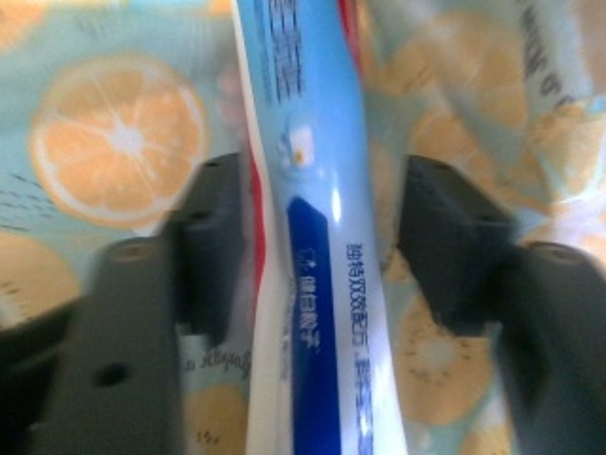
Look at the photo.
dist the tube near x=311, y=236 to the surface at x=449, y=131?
approx. 4 in
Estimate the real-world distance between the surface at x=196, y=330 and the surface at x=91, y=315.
approx. 1 in
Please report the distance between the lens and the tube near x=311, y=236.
approx. 4 in
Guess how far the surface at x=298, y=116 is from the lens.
approx. 4 in
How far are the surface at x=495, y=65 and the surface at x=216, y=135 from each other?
approx. 4 in
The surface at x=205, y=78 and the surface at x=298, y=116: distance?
approx. 2 in
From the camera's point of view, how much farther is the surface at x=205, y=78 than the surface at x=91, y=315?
approx. 3 in
